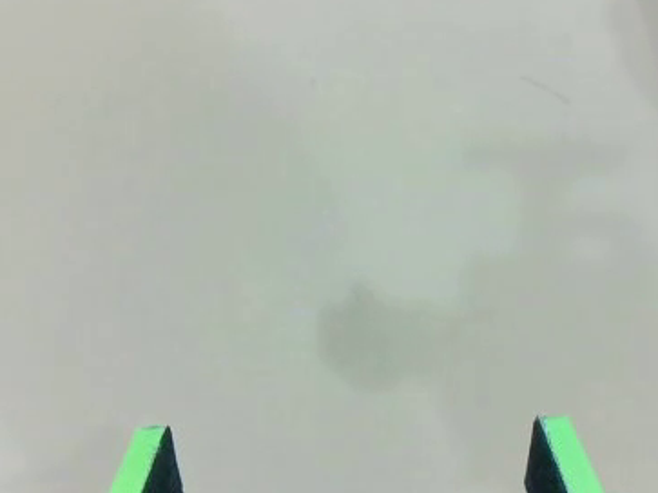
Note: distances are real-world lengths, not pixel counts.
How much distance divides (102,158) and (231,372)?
14.2 centimetres

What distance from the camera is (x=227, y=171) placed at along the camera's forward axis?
0.352m

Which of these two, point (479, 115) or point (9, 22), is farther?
point (9, 22)

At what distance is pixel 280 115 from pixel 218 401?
0.160m

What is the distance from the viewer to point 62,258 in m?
0.365

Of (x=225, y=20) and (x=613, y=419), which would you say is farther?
(x=225, y=20)

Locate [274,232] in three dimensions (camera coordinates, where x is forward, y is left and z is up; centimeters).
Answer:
(34.9, 2.9, 0.7)

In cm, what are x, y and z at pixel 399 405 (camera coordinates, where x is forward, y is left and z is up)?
(34.2, -3.7, -8.4)

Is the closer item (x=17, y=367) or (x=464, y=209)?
(x=464, y=209)

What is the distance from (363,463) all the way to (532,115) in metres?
0.207

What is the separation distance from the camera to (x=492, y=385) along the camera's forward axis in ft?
1.100

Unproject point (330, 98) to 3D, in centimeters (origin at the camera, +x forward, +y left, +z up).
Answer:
(34.4, -0.1, 7.9)

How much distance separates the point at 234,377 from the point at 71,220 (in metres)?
0.132

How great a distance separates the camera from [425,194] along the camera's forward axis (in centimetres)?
33.9

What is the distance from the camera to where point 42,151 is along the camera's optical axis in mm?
366

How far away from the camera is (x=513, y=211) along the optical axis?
33.3 centimetres

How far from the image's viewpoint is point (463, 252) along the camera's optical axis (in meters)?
0.337

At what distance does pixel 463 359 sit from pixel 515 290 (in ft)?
0.149

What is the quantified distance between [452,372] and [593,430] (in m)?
0.086

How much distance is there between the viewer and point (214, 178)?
353mm

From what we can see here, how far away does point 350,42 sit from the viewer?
0.343 metres
